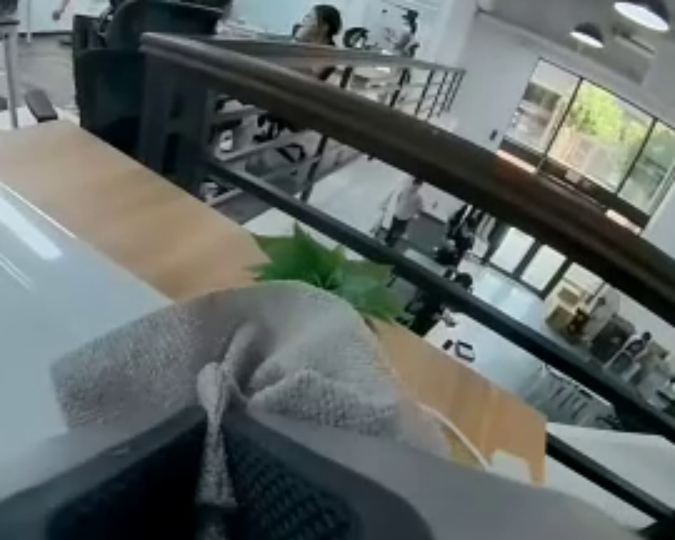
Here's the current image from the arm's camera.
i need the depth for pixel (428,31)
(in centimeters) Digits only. 435.9
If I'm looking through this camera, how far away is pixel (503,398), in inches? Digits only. 23.4
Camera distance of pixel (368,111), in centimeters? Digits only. 65.9
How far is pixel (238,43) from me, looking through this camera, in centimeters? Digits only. 93.2
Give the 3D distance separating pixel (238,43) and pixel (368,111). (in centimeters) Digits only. 54.7
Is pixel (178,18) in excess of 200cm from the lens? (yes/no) no
